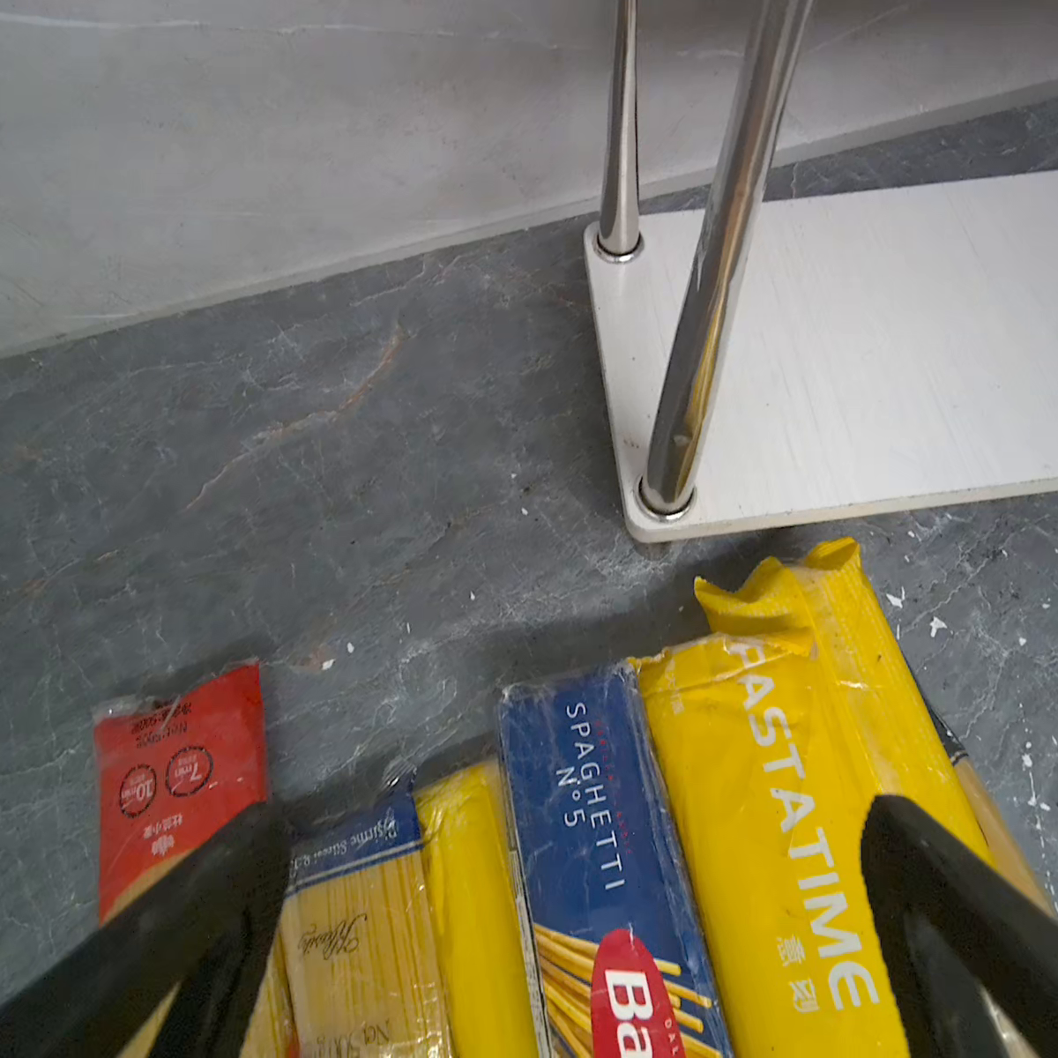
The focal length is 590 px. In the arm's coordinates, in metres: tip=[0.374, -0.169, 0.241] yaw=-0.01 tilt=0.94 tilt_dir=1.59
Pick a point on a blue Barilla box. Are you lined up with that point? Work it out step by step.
Blue Barilla box: at (592, 824)
Where the gripper would land if lowered vertically: (588, 834)
Gap right in the image ≈ 0.002 m
Gap up in the image ≈ 0.004 m
Image right, in the arm's axes = (cos(yaw), sin(yaw)) = (cos(-0.01), sin(-0.01)) = (1.000, -0.010)
Image up, in the arm's axes = (-sin(yaw), cos(yaw)) = (0.010, 1.000)
Move = gap right × image right + gap up × image up = 0.002 × (1.000, -0.010) + 0.004 × (0.010, 1.000) = (0.002, 0.004) m
Goal = tip + move = (0.374, -0.169) + (0.002, 0.004) = (0.376, -0.165) m
Length of the move = √(0.002² + 0.004²) = 0.004 m
Lined up (within 0.02 m)? 0.004 < 0.02, so yes
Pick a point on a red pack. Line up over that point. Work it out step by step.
Red pack: at (180, 780)
Where the gripper would land if lowered vertically: (588, 834)
Gap right in the image ≈ -0.191 m
Gap up in the image ≈ 0.022 m
Image right, in the arm's axes = (cos(yaw), sin(yaw)) = (cos(-0.01), sin(-0.01)) = (1.000, -0.010)
Image up, in the arm's axes = (-sin(yaw), cos(yaw)) = (0.010, 1.000)
Move = gap right × image right + gap up × image up = -0.191 × (1.000, -0.010) + 0.022 × (0.010, 1.000) = (-0.191, 0.024) m
Goal = tip + move = (0.374, -0.169) + (-0.191, 0.024) = (0.183, -0.145) m
Length of the move = √((-0.191)² + 0.024²) = 0.193 m
Already lined up (within 0.02 m)? 0.193 ≥ 0.02, so no
